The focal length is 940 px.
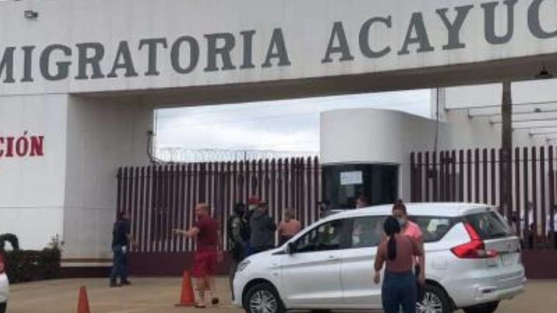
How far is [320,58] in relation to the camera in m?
19.9

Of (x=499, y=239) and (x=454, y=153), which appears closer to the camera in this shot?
(x=499, y=239)

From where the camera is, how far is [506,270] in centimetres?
1195

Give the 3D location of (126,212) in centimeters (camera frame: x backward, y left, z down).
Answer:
(-2353, 368, 136)

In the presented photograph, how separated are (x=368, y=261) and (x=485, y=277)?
1.55 metres

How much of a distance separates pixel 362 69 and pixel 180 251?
22.0 ft

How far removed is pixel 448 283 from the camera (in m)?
11.5

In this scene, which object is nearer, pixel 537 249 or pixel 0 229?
pixel 537 249

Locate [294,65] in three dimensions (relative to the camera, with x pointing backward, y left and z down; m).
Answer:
(-20.14, -0.36, -1.95)

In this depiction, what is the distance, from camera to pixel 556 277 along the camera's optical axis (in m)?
18.1

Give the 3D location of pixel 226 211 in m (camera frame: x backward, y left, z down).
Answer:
(-22.52, 1.22, 1.29)

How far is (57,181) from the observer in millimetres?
22346

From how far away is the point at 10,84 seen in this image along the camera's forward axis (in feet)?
75.1

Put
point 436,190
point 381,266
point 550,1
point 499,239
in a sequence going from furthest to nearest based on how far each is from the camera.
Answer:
point 436,190 → point 550,1 → point 499,239 → point 381,266

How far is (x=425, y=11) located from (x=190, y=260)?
27.3 ft

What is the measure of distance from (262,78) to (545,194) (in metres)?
6.55

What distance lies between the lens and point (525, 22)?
1726 centimetres

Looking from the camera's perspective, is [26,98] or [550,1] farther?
[26,98]

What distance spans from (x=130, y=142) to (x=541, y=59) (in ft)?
36.4

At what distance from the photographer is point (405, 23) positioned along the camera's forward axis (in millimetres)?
18778

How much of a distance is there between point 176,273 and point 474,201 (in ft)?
24.6

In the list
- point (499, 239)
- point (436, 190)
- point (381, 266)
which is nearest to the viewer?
point (381, 266)

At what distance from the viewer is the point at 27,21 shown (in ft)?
75.0
